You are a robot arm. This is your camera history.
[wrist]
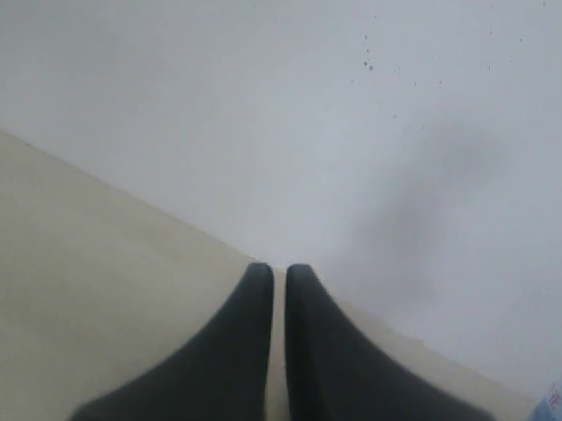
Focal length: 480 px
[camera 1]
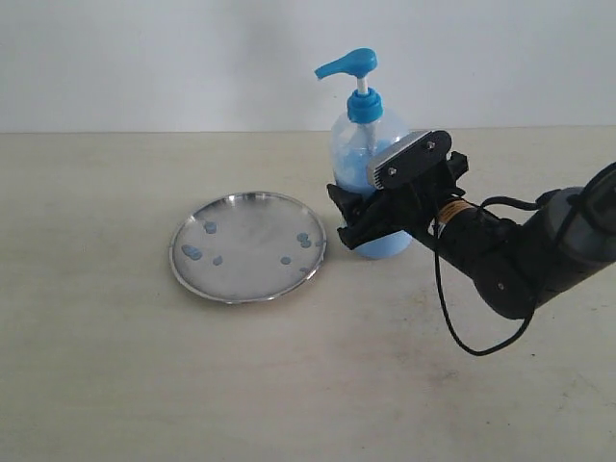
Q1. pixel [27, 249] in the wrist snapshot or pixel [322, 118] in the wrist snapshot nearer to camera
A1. pixel [27, 249] in the wrist snapshot

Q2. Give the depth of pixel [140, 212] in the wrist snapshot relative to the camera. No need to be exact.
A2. 0.68 m

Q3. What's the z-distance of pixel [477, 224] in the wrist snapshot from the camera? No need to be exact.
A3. 0.67 m

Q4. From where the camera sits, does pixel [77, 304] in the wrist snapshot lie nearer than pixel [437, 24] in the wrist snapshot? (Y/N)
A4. Y

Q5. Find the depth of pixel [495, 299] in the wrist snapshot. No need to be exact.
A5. 0.72 m

